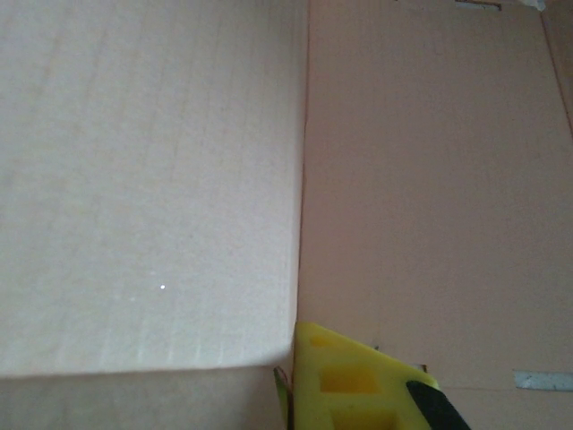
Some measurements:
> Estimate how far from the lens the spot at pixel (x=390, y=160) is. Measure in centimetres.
From the viewpoint of this photo, the spot at pixel (x=390, y=160) is 11.6 cm away.
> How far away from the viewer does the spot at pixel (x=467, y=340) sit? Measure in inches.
Looking through the camera, the spot at pixel (x=467, y=340) is about 3.9 in away.
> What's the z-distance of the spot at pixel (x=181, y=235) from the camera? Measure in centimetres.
Relative to the camera, the spot at pixel (x=181, y=235) sits at a depth of 6.2 cm.
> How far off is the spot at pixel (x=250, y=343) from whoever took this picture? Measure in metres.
The depth of the spot at pixel (x=250, y=343) is 0.067 m.
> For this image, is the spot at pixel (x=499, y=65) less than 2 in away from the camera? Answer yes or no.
No.
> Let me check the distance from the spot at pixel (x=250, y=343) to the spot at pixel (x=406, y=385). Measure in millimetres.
Measured point to point, the spot at pixel (x=250, y=343) and the spot at pixel (x=406, y=385) are 29 mm apart.
